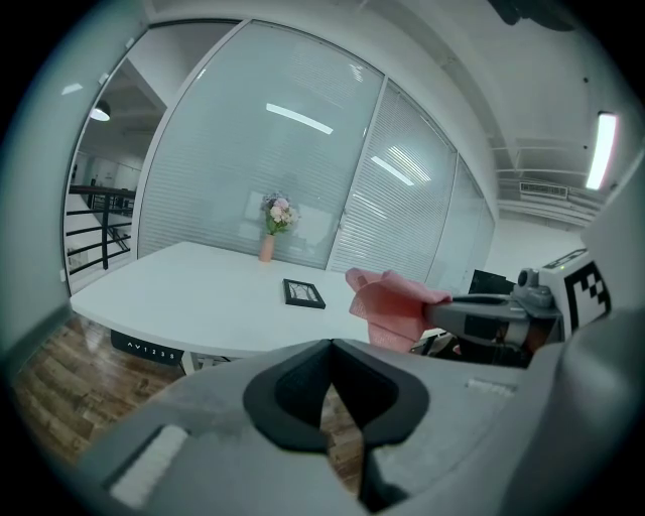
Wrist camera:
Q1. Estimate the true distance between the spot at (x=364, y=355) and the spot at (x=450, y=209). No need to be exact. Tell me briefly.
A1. Estimated: 1.78 m.

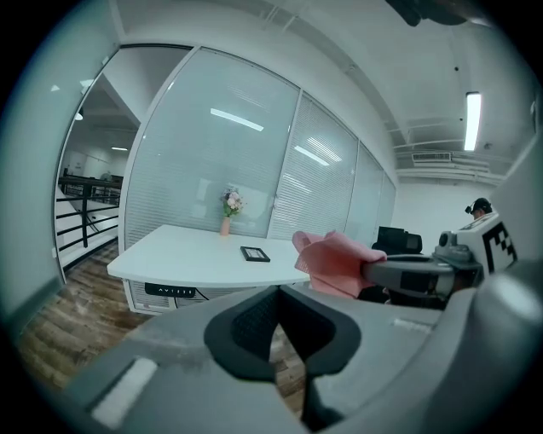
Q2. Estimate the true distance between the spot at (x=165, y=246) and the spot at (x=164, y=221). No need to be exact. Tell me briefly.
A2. Estimated: 0.43 m.

